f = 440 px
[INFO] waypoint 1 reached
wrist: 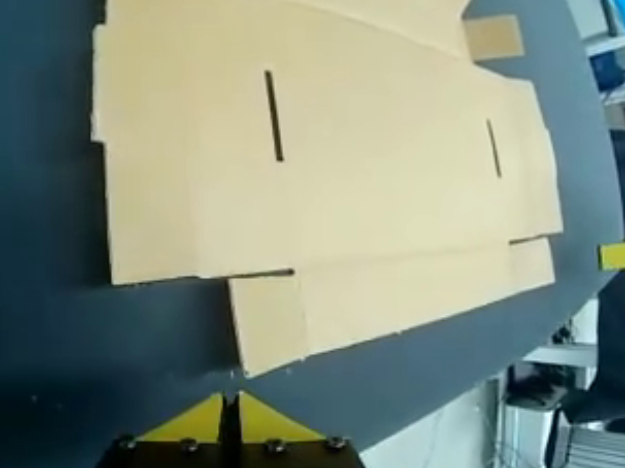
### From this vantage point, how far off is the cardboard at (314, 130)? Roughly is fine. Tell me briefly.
205 millimeters or so.

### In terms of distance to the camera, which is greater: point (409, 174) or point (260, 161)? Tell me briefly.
I think point (409, 174).

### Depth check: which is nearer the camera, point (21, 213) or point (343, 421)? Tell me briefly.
I'd say point (21, 213).

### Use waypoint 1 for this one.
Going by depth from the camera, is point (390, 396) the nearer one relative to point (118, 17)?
nope

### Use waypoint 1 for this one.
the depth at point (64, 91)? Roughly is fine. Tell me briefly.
Estimated at 138 millimeters.

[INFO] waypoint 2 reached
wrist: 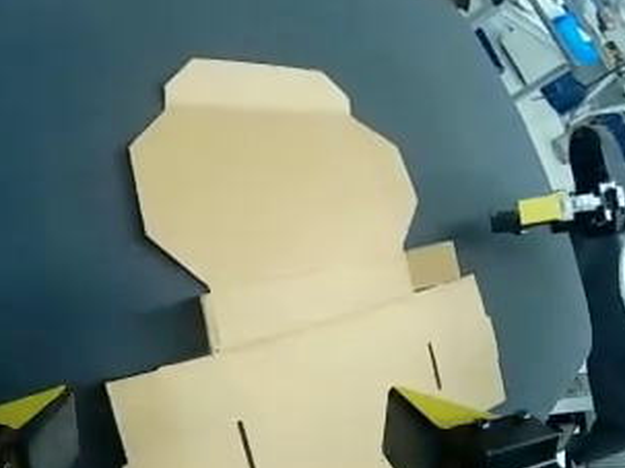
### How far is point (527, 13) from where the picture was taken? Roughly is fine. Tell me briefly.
Around 1207 millimeters.

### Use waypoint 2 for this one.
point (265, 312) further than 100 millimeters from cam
yep

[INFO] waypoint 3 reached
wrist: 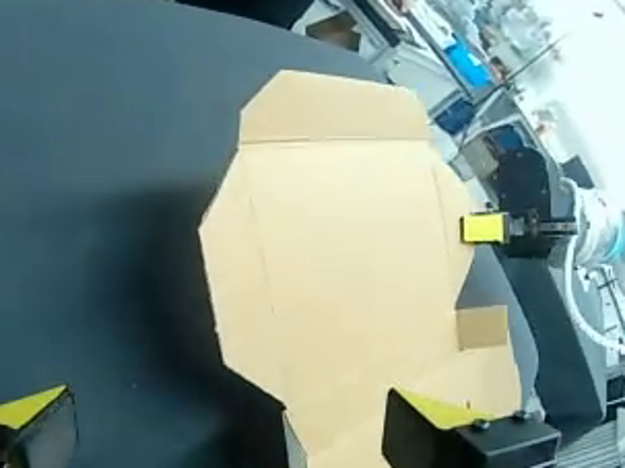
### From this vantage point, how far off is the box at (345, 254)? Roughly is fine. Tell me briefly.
Estimated at 260 millimeters.

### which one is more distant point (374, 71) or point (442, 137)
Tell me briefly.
It would be point (442, 137).

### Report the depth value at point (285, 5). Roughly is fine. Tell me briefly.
Close to 1243 millimeters.

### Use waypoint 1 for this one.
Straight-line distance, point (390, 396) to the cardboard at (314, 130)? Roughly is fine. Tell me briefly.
I get 143 millimeters.

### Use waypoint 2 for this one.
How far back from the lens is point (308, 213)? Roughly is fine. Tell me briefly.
About 341 millimeters from the camera.

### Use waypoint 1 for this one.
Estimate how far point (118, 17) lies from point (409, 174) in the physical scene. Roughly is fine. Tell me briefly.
Around 171 millimeters, point to point.

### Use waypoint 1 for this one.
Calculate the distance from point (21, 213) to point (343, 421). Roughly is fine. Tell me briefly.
My estimate is 170 millimeters.

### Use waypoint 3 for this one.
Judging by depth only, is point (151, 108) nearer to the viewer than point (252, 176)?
nope

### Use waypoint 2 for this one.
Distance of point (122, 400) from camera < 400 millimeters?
yep

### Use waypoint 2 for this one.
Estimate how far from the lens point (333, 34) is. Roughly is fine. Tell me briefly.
455 millimeters or so.

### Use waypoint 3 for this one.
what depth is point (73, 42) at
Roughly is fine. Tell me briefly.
About 314 millimeters.

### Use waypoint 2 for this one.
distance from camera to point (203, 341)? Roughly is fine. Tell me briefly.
Point (203, 341) sits about 261 millimeters away.

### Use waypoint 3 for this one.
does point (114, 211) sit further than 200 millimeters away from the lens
yep

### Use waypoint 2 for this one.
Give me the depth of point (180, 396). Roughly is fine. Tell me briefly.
I'd estimate 239 millimeters.

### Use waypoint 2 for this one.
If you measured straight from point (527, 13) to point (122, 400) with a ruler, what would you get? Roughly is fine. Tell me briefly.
Best guess: 1556 millimeters.

